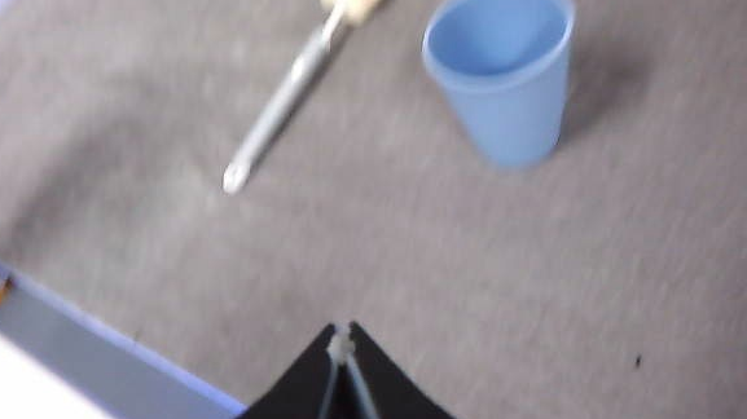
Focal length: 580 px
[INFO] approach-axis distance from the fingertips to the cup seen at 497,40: 280 mm
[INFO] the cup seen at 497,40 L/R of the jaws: Right
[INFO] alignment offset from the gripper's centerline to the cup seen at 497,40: 101 mm right and 47 mm up
